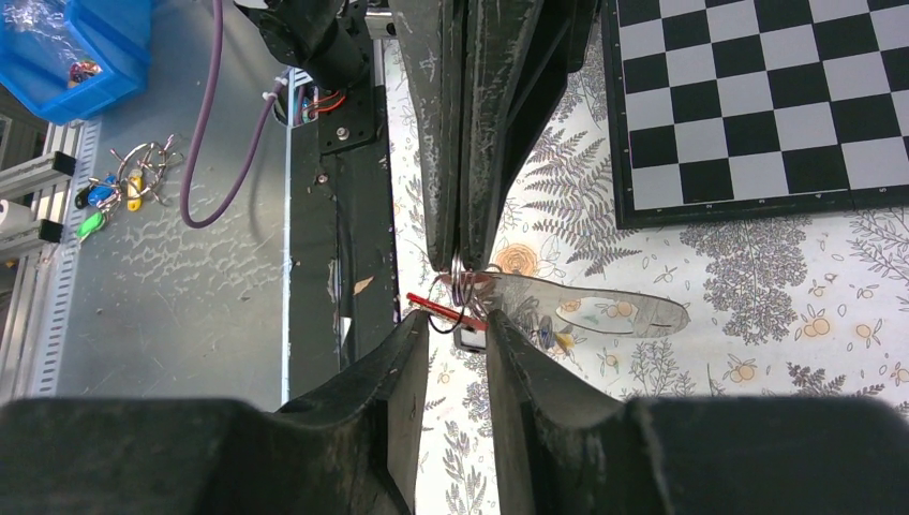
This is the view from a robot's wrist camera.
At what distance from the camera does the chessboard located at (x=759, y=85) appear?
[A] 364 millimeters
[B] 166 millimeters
A

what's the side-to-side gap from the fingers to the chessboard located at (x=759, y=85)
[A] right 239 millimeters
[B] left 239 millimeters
A

